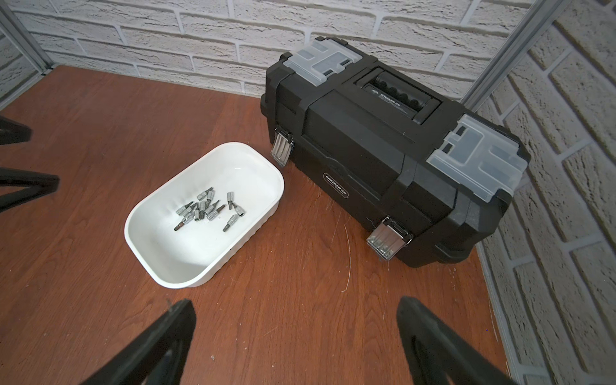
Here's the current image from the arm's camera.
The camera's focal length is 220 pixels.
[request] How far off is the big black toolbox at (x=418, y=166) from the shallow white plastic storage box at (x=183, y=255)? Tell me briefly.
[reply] Roughly 388 mm.
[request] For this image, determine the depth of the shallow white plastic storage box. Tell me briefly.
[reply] Depth: 373 mm.
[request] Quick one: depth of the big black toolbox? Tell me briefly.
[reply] It's roughly 274 mm from the lens.
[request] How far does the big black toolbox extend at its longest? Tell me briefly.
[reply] Roughly 375 mm.
